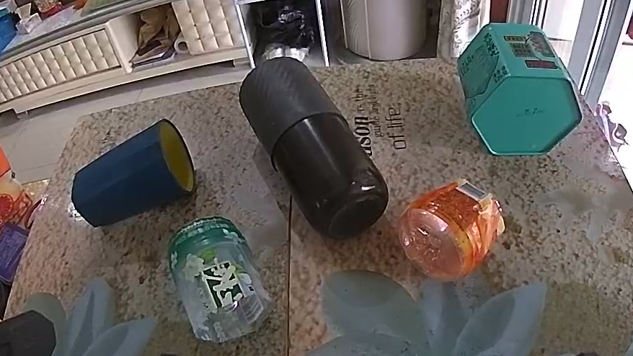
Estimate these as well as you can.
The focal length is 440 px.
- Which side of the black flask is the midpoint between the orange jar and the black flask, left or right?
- Right.
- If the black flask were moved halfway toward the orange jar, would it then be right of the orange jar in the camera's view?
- No.
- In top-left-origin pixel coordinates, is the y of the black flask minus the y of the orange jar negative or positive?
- Negative.
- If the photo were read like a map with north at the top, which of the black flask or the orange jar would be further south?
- The orange jar.
